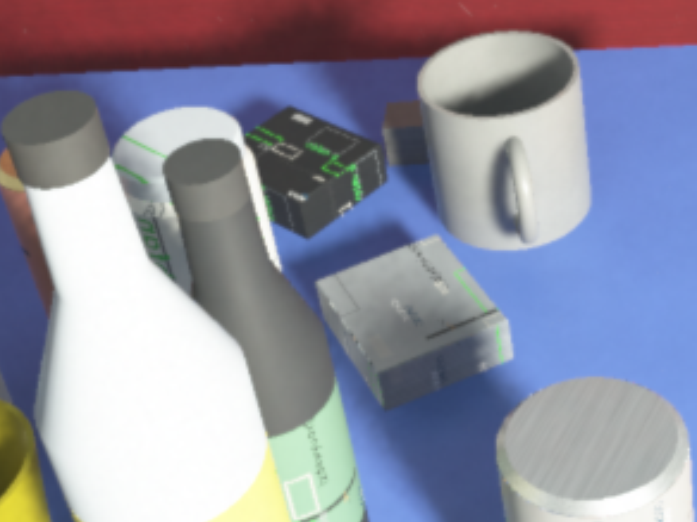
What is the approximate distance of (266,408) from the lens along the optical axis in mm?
607

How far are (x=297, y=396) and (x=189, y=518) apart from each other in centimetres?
8.9

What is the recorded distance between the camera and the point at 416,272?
0.82 metres

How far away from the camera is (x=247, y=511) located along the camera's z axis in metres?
0.55

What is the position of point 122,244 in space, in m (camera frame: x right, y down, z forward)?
(-0.072, -0.005, 0.495)

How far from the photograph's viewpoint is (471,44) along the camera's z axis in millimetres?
880

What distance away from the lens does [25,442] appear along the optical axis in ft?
2.26

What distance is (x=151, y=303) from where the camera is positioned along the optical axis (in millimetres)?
509

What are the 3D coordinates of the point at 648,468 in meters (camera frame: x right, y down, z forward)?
(0.112, 0.077, 0.578)

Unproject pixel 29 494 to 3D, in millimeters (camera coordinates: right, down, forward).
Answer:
(-136, 100, 663)

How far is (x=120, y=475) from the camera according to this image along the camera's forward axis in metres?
0.52

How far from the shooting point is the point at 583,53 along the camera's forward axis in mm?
1014

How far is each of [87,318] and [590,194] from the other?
451 millimetres

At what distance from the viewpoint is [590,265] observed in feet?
2.77
